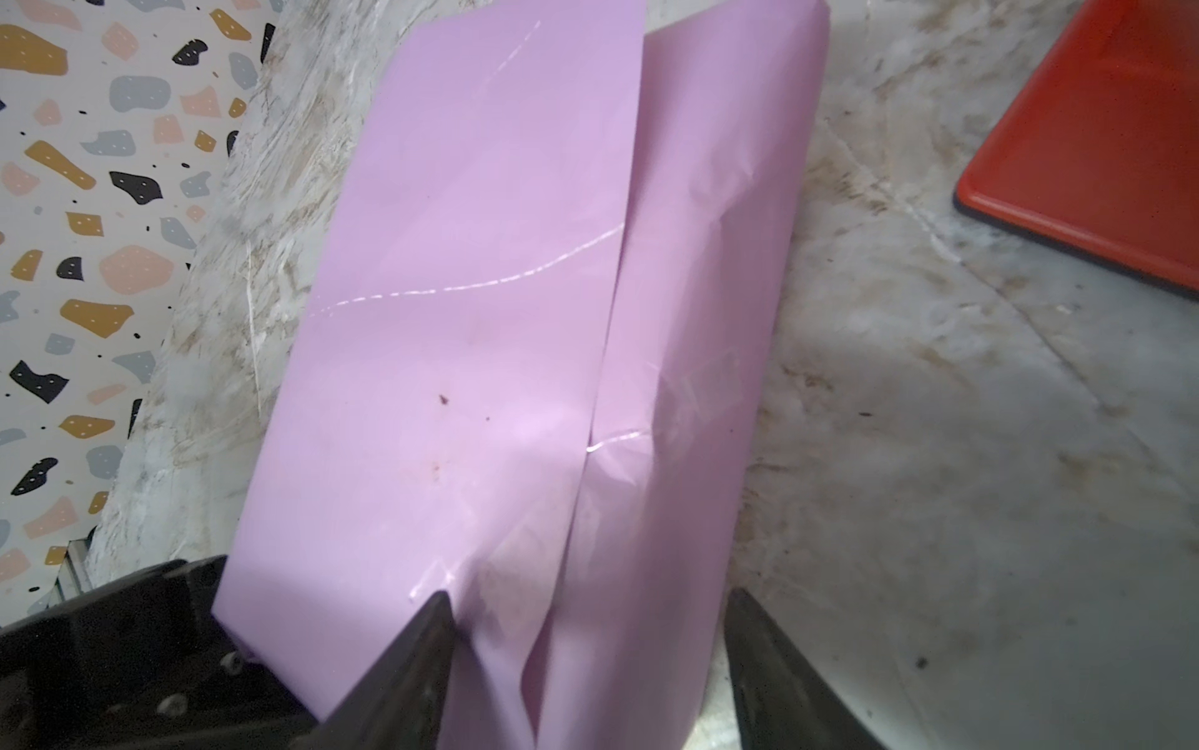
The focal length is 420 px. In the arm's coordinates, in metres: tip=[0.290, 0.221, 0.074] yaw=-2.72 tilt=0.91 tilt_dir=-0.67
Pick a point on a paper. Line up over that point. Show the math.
Paper: pixel (481, 428)
Going straight down, the gripper lands at: (585, 612)
Offset right in the image ≈ -0.019 m
Offset up in the image ≈ 0.038 m
Image right, in the arm's axes = (cos(yaw), sin(yaw)) = (cos(-2.72), sin(-2.72)) = (-0.912, -0.409)
Image up, in the arm's axes = (-sin(yaw), cos(yaw)) = (0.409, -0.912)
Move = offset right · image right + offset up · image up = -0.019 · (-0.912, -0.409) + 0.038 · (0.409, -0.912) = (0.033, -0.027) m
Goal = tip + move = (0.290, 0.221) + (0.033, -0.027) = (0.323, 0.194) m
Distance to move = √(0.033² + (-0.027)²) = 0.043 m
Lined up before the move (within 0.02 m)? 0.043 ≥ 0.02, so no
